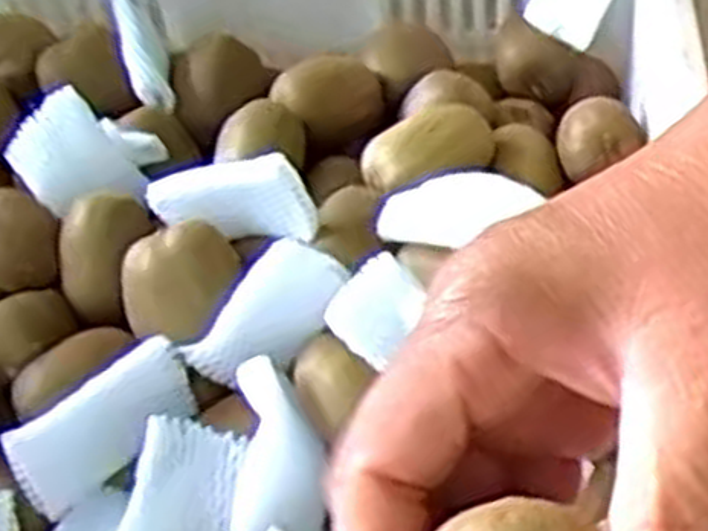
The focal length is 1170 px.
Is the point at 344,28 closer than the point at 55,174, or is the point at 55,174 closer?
the point at 55,174

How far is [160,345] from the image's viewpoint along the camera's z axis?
531mm

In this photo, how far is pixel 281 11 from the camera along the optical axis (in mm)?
685

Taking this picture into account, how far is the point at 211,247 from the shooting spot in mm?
548

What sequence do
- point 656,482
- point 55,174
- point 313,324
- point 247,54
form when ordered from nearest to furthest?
point 656,482, point 313,324, point 55,174, point 247,54

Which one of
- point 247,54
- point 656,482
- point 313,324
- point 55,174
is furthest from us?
point 247,54

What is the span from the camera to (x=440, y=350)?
0.238 m

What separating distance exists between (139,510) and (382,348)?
12.1 centimetres

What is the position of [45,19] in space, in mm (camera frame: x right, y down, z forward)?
(-184, -149, 724)

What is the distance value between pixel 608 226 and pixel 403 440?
60 millimetres

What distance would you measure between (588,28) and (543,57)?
0.029 metres

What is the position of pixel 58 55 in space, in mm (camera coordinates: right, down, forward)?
(-163, -117, 671)

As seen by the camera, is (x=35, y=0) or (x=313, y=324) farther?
(x=35, y=0)

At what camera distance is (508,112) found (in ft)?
2.037

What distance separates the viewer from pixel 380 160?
0.556 metres

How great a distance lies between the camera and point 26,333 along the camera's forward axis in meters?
0.555

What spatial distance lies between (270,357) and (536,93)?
221 mm

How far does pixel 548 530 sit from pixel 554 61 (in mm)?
445

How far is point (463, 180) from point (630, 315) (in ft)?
0.983

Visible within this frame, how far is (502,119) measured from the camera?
622mm

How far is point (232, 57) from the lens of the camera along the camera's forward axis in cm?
66.8

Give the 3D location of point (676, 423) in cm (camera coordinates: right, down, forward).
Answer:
(6.1, 3.0, 21.9)
